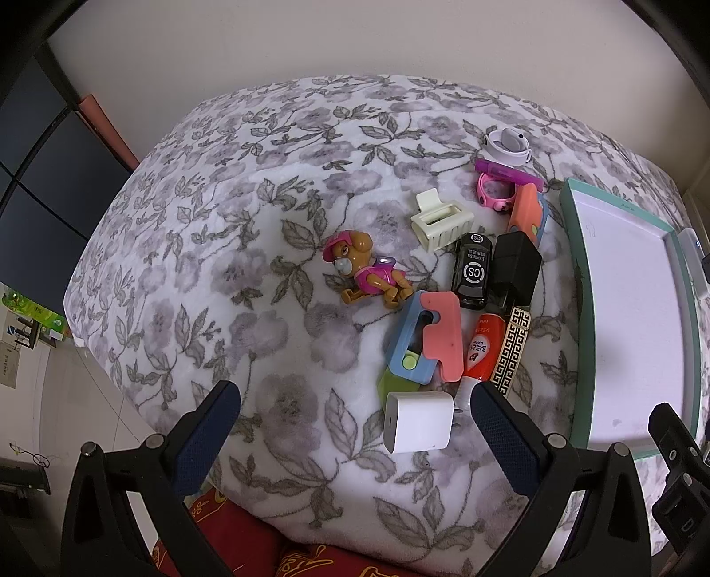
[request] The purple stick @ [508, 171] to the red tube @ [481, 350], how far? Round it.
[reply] Approx. 20 centimetres
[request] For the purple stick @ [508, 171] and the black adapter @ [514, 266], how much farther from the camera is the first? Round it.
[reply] Approx. 5 centimetres
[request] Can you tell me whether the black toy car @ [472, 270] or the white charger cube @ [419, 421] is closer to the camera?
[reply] The white charger cube
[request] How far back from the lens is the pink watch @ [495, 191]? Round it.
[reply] Approx. 26 centimetres
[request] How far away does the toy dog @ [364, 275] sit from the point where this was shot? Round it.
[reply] Approx. 21 centimetres
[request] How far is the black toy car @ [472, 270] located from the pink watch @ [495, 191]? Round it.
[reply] Approx. 13 centimetres
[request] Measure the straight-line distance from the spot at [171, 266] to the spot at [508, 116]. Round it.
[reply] Approx. 55 centimetres
